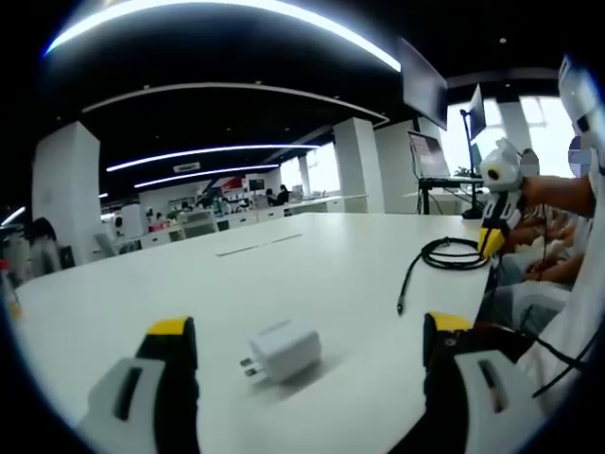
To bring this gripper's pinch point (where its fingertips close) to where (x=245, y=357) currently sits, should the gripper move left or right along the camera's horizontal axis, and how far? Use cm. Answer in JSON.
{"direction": "left", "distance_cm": 5.6}

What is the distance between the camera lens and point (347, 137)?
460.2 centimetres

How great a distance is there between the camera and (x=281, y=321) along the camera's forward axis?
212 mm

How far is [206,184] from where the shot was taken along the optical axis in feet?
19.103

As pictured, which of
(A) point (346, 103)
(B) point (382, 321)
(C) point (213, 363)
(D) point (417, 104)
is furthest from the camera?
(A) point (346, 103)

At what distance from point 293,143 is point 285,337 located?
6222mm

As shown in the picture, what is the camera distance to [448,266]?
0.250m

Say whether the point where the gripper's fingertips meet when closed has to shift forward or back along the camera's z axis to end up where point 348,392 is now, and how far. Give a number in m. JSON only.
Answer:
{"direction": "back", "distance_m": 0.022}

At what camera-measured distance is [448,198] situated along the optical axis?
1.490 meters

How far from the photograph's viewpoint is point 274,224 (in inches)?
42.03

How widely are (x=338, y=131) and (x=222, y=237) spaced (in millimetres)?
4808

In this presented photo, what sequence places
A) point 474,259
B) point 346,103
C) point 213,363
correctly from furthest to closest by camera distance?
point 346,103 → point 474,259 → point 213,363

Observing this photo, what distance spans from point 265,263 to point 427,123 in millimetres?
5174

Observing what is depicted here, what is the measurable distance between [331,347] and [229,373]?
0.318ft

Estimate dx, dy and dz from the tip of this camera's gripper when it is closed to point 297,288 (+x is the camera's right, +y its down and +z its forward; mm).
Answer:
(-12, 45, 172)

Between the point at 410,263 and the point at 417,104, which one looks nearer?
the point at 410,263

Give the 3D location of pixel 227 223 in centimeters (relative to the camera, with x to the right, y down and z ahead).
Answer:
(-107.7, -2.9, 254.4)

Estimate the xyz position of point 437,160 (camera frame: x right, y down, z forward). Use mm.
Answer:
(696, -350, 855)

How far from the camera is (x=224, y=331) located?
19.4cm

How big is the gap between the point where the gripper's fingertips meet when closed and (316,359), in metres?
0.069

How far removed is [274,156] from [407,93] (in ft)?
20.244

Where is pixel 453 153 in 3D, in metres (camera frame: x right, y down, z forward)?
(3.298, -1.624, 3.367)

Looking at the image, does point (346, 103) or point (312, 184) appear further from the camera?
point (312, 184)

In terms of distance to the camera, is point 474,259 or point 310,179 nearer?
point 474,259

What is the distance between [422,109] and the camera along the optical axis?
70.2cm

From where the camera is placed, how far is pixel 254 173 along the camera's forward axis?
245.91 inches

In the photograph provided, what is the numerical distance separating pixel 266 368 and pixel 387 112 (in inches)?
212.65
